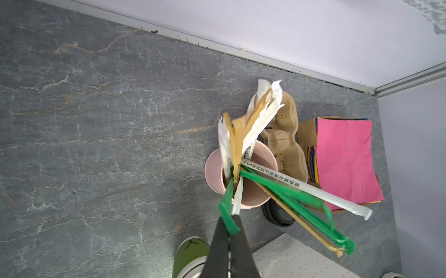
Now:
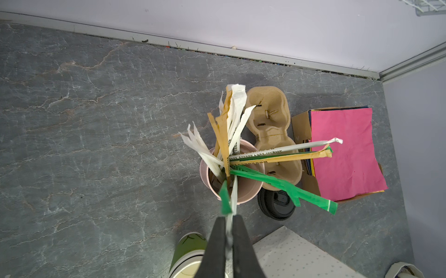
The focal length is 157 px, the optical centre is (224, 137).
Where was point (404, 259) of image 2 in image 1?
[394, 270]
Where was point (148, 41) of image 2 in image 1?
[157, 32]
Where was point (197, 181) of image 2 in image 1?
[201, 182]
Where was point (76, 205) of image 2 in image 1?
[67, 202]
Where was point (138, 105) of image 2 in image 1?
[144, 97]
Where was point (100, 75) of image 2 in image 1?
[105, 61]
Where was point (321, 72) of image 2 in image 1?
[324, 83]
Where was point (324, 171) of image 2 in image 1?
[327, 179]
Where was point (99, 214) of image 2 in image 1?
[92, 213]
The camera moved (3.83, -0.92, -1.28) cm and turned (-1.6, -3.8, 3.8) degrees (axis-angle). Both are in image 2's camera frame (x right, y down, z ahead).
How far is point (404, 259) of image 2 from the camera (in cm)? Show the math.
In image 1: (394, 270)
Lens distortion: small, but non-square pixels can throw off triangulation
Estimated depth ≈ 45.7 cm
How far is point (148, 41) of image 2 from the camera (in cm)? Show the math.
In image 1: (157, 32)
Lens distortion: small, but non-square pixels can throw off triangulation
Estimated depth ≈ 35.3 cm
